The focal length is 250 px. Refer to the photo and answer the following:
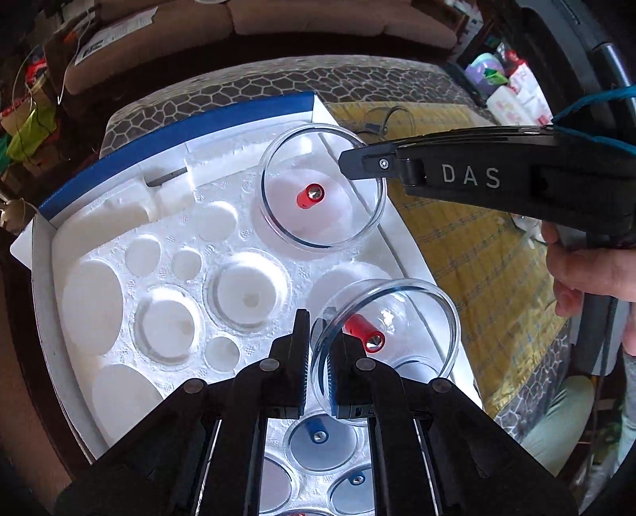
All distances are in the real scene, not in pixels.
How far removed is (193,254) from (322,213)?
0.299ft

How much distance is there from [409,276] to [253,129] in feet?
0.545

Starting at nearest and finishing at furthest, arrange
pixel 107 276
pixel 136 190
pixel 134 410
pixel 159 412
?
pixel 159 412, pixel 134 410, pixel 107 276, pixel 136 190

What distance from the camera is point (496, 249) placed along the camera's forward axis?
30.4 centimetres

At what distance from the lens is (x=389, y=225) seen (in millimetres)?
165

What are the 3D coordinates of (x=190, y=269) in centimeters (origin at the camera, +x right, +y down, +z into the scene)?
(-7.9, 0.9, 14.0)

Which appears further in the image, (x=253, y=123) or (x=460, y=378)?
(x=253, y=123)

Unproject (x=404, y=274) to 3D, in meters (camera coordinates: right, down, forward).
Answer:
(0.063, 0.013, 0.167)

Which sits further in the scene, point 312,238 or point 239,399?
point 312,238

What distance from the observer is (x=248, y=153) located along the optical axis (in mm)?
173

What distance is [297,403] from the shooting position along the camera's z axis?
65 millimetres

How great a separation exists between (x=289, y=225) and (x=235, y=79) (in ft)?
1.069

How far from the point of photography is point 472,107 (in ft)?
1.451

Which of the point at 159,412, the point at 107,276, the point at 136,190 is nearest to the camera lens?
the point at 159,412

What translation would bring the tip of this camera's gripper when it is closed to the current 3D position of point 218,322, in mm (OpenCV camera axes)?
(-58, 5, 5)

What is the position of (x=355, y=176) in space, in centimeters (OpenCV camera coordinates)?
(2.3, -4.6, 13.6)

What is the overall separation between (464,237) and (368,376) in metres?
0.297

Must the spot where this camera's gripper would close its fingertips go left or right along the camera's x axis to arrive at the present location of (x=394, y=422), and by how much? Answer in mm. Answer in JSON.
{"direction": "right", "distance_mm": 21}

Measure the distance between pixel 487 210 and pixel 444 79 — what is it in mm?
426

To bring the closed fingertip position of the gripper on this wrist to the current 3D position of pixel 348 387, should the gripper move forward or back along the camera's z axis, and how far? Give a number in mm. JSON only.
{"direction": "back", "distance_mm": 58}

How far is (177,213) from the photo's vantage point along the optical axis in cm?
14.8

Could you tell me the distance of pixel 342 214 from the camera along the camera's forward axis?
170 mm

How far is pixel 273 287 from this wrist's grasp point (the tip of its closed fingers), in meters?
0.035

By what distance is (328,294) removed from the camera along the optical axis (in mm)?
153

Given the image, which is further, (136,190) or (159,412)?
(136,190)

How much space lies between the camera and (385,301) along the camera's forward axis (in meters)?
0.155

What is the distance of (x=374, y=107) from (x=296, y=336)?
37.8cm
